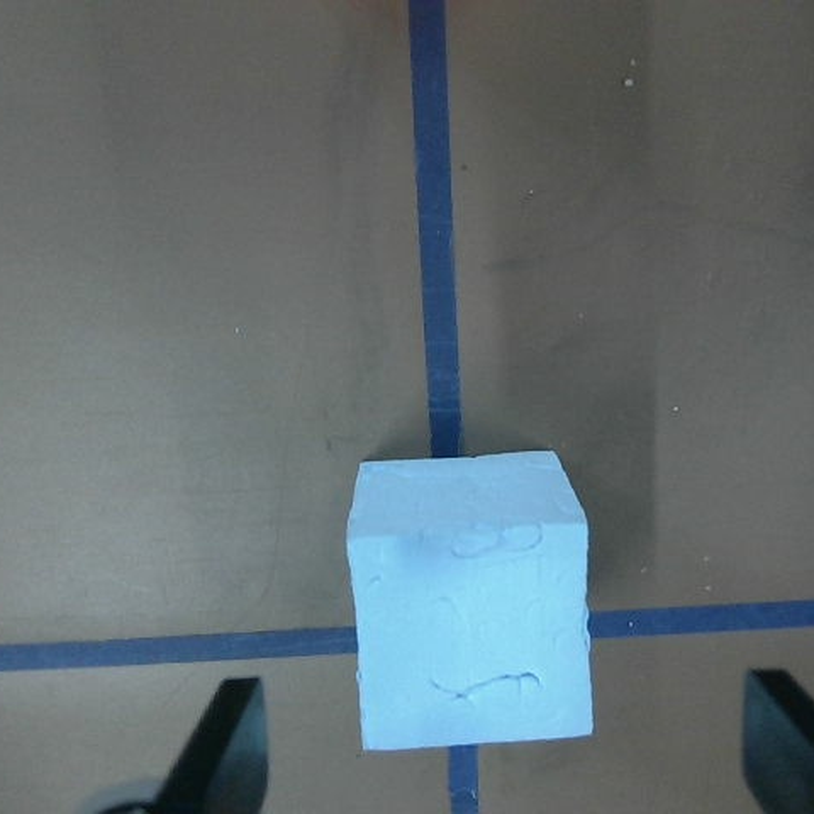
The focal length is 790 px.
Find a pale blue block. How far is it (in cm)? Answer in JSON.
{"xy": [465, 546], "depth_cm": 18.9}
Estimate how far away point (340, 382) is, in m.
0.24
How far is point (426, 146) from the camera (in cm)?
22.3
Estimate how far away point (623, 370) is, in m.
0.24
